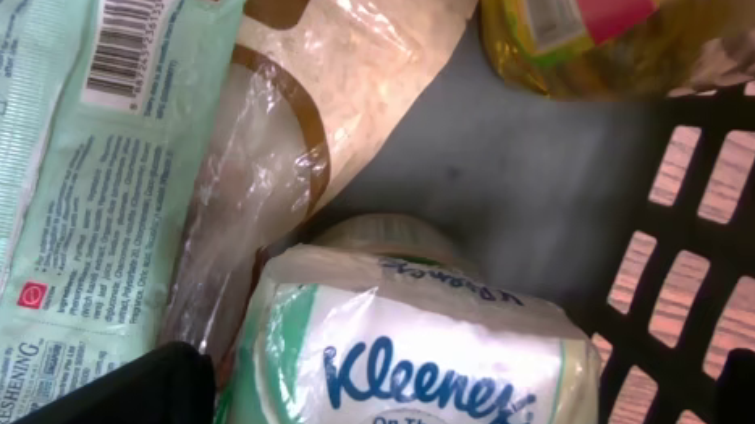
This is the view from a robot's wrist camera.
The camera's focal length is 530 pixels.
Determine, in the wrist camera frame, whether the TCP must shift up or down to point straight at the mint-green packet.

Up

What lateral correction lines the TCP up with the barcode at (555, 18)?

Right 23 millimetres

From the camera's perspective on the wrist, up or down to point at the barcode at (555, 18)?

Up

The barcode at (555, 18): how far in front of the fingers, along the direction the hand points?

About 50 millimetres

